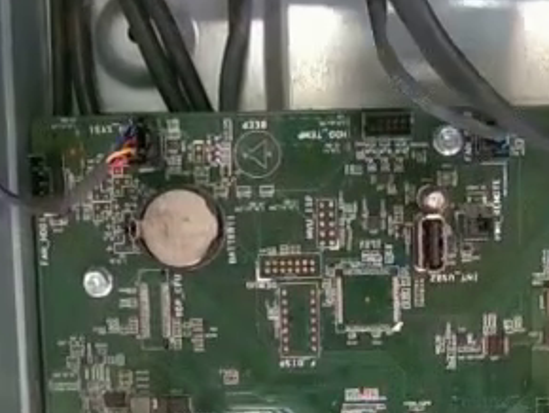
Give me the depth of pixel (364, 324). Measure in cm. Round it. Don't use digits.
twenty centimetres
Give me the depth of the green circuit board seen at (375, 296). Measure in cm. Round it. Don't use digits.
twenty centimetres
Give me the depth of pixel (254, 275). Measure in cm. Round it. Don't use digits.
twenty centimetres
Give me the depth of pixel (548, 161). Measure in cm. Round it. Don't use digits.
twenty centimetres
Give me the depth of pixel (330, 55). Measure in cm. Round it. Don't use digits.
twenty-two centimetres
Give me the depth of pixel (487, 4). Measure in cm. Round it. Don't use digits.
twenty-one centimetres
